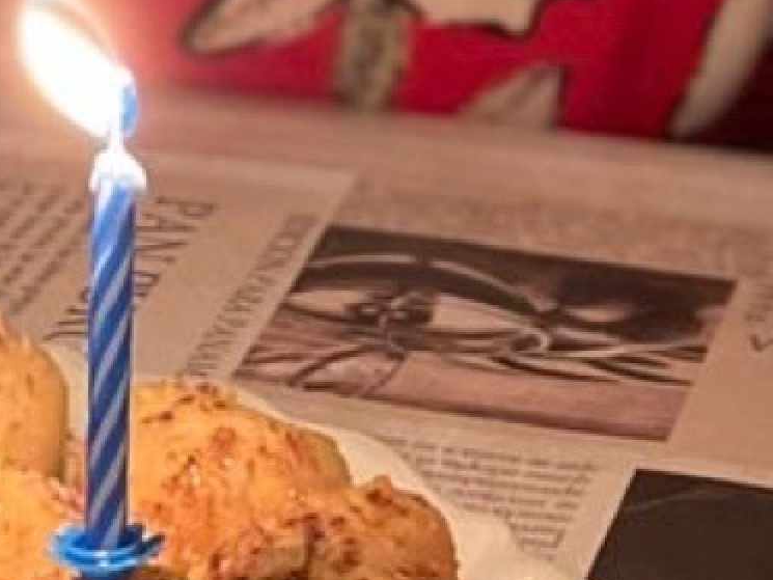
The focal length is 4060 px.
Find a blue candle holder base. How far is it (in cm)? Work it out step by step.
Location: (105, 560)
Edges: (55, 558), (159, 552)
Span in pixels = sqrt((159 - 55)**2 + (558 - 552)**2) = 104 px
Physical span ~ 1.3 cm
Distance from the camera = focal length * physical span / span in pixels = 4060 * 1.3 / 104 = 50.8 cm
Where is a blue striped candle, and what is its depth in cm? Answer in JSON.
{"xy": [112, 265], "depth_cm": 50.7}
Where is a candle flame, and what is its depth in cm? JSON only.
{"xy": [75, 60], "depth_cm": 52.8}
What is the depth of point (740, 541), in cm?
67.7
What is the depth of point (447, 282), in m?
0.790
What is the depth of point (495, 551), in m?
0.593
